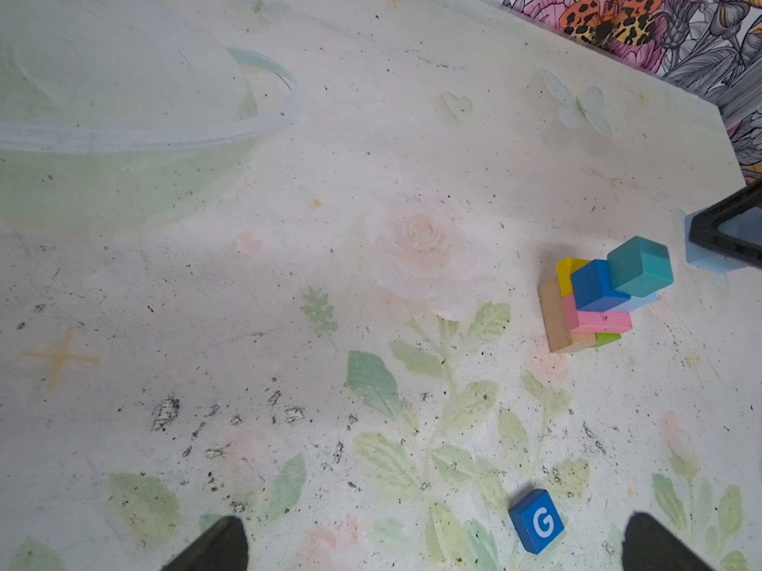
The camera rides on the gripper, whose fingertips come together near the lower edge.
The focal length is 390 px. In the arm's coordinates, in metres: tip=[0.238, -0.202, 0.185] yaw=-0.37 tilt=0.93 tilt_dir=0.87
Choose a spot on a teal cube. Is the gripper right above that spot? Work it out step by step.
Teal cube: at (638, 260)
Spot straight below the gripper: (321, 512)
Gap right in the picture ≈ 0.189 m
Gap up in the picture ≈ 0.153 m
Picture right, in the arm's axes = (cos(yaw), sin(yaw)) = (cos(-0.37), sin(-0.37)) = (0.932, -0.362)
Picture up, in the arm's axes = (-sin(yaw), cos(yaw)) = (0.362, 0.932)
Move = gap right × picture right + gap up × picture up = 0.189 × (0.932, -0.362) + 0.153 × (0.362, 0.932) = (0.232, 0.074) m
Target = tip + move = (0.238, -0.202) + (0.232, 0.074) = (0.470, -0.128) m
Distance to move = √(0.232² + 0.074²) = 0.244 m
Lined up (within 0.02 m)? 0.244 ≥ 0.02, so no
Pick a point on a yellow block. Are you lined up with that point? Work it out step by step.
Yellow block: at (568, 265)
Spot straight below the gripper: (321, 512)
Gap right in the picture ≈ 0.180 m
Gap up in the picture ≈ 0.177 m
Picture right, in the arm's axes = (cos(yaw), sin(yaw)) = (cos(-0.37), sin(-0.37)) = (0.932, -0.362)
Picture up, in the arm's axes = (-sin(yaw), cos(yaw)) = (0.362, 0.932)
Move = gap right × picture right + gap up × picture up = 0.180 × (0.932, -0.362) + 0.177 × (0.362, 0.932) = (0.232, 0.100) m
Target = tip + move = (0.238, -0.202) + (0.232, 0.100) = (0.470, -0.102) m
Distance to move = √(0.232² + 0.100²) = 0.253 m
Lined up (within 0.02 m)? 0.253 ≥ 0.02, so no
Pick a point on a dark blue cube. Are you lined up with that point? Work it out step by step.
Dark blue cube: at (538, 522)
Spot straight below the gripper: (321, 512)
Gap right in the picture ≈ 0.150 m
Gap up in the picture ≈ -0.010 m
Picture right, in the arm's axes = (cos(yaw), sin(yaw)) = (cos(-0.37), sin(-0.37)) = (0.932, -0.362)
Picture up, in the arm's axes = (-sin(yaw), cos(yaw)) = (0.362, 0.932)
Move = gap right × picture right + gap up × picture up = 0.150 × (0.932, -0.362) + (-0.010) × (0.362, 0.932) = (0.136, -0.064) m
Target = tip + move = (0.238, -0.202) + (0.136, -0.064) = (0.374, -0.266) m
Distance to move = √(0.136² + (-0.064)²) = 0.150 m
Lined up (within 0.02 m)? 0.150 ≥ 0.02, so no
